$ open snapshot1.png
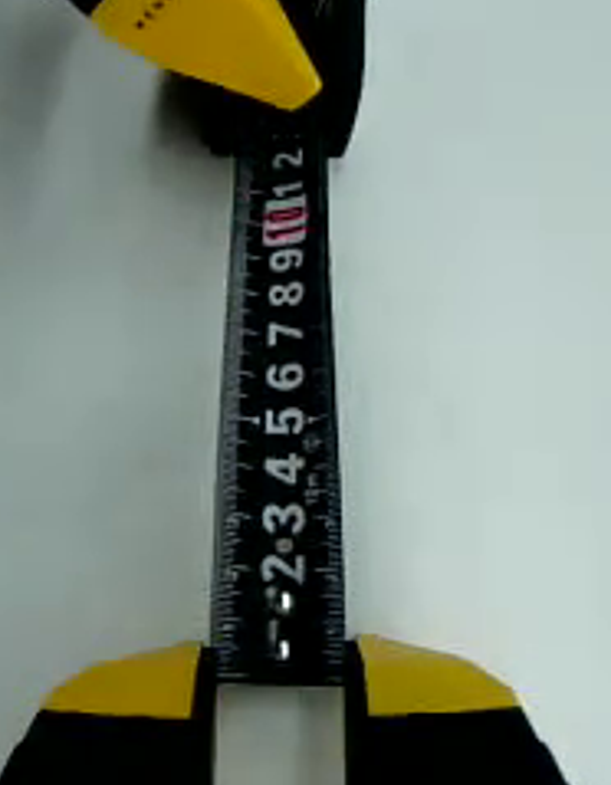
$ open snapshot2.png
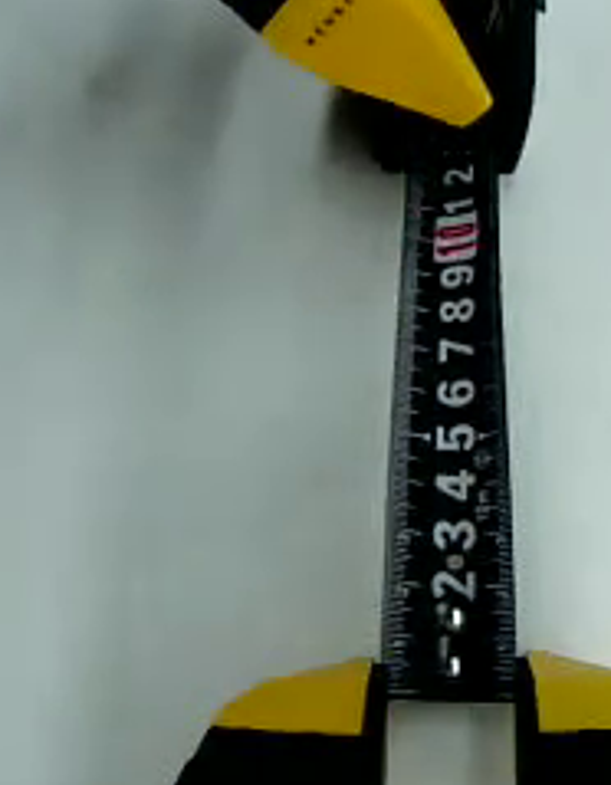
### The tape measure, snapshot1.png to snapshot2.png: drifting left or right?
right

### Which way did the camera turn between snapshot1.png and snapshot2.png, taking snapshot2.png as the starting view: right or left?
right

